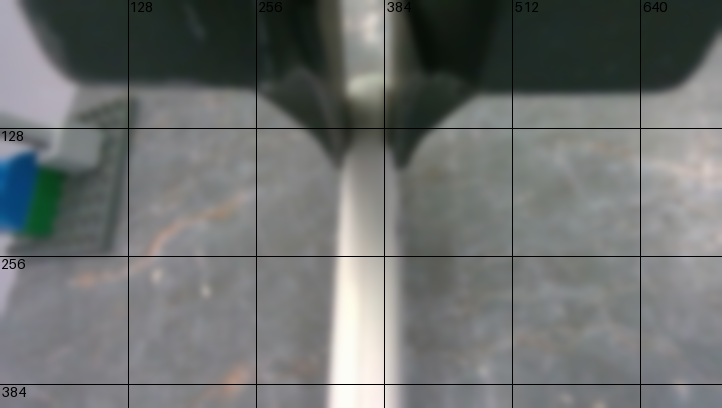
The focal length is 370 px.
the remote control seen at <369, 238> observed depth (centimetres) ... 9.8
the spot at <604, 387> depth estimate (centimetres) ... 13.0
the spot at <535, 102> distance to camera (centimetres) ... 16.7
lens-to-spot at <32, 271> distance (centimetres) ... 31.1
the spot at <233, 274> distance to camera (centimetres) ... 21.6
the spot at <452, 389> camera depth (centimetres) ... 15.1
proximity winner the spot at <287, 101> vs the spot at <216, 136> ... spot at <287, 101>
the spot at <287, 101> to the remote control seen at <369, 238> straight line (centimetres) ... 4.0
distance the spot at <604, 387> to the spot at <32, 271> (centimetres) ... 41.0
